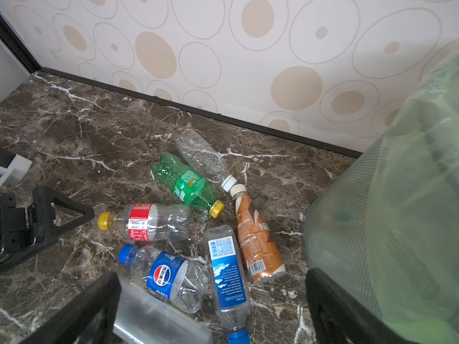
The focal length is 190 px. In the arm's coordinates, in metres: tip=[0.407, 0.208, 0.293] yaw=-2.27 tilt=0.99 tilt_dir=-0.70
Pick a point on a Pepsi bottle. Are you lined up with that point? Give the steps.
Pepsi bottle: at (171, 276)
Where the gripper would land, going straight down: (209, 287)
Offset right in the image ≈ -0.057 m
Offset up in the image ≈ 0.013 m
Image right, in the arm's axes = (cos(yaw), sin(yaw)) = (cos(-2.27), sin(-2.27)) = (-0.644, -0.765)
Image up, in the arm's axes = (-sin(yaw), cos(yaw)) = (0.765, -0.644)
Move = offset right × image right + offset up × image up = -0.057 × (-0.644, -0.765) + 0.013 × (0.765, -0.644) = (0.047, 0.035) m
Goal = tip + move = (0.407, 0.208) + (0.047, 0.035) = (0.454, 0.243) m
Distance to move = √(0.047² + 0.035²) = 0.059 m
Lined up (within 0.02 m)? 0.059 ≥ 0.02, so no
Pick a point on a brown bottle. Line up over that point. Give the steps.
Brown bottle: at (261, 254)
Where the gripper would land, going straight down: (209, 287)
Offset right in the image ≈ 0.082 m
Offset up in the image ≈ 0.040 m
Image right, in the arm's axes = (cos(yaw), sin(yaw)) = (cos(-2.27), sin(-2.27)) = (-0.644, -0.765)
Image up, in the arm's axes = (-sin(yaw), cos(yaw)) = (0.765, -0.644)
Move = offset right × image right + offset up × image up = 0.082 × (-0.644, -0.765) + 0.040 × (0.765, -0.644) = (-0.022, -0.088) m
Goal = tip + move = (0.407, 0.208) + (-0.022, -0.088) = (0.385, 0.120) m
Distance to move = √((-0.022)² + (-0.088)²) = 0.091 m
Lined up before the move (within 0.02 m)? 0.091 ≥ 0.02, so no
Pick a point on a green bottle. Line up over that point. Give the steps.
Green bottle: at (173, 173)
Where the gripper would land, going straight down: (209, 287)
Offset right in the image ≈ -0.069 m
Offset up in the image ≈ 0.177 m
Image right, in the arm's axes = (cos(yaw), sin(yaw)) = (cos(-2.27), sin(-2.27)) = (-0.644, -0.765)
Image up, in the arm's axes = (-sin(yaw), cos(yaw)) = (0.765, -0.644)
Move = offset right × image right + offset up × image up = -0.069 × (-0.644, -0.765) + 0.177 × (0.765, -0.644) = (0.180, -0.061) m
Goal = tip + move = (0.407, 0.208) + (0.180, -0.061) = (0.587, 0.147) m
Distance to move = √(0.180² + (-0.061)²) = 0.190 m
Lined up before the move (within 0.02 m)? 0.190 ≥ 0.02, so no
